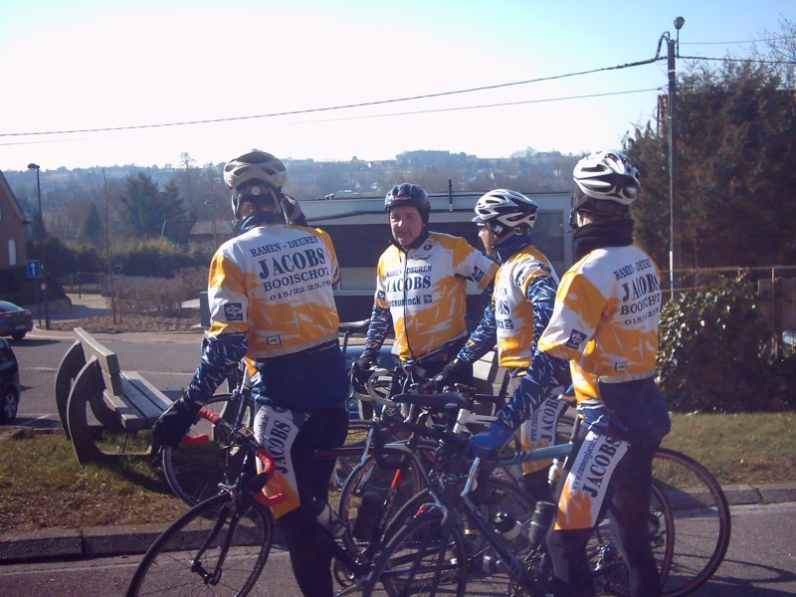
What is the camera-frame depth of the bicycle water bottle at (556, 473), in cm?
416.8
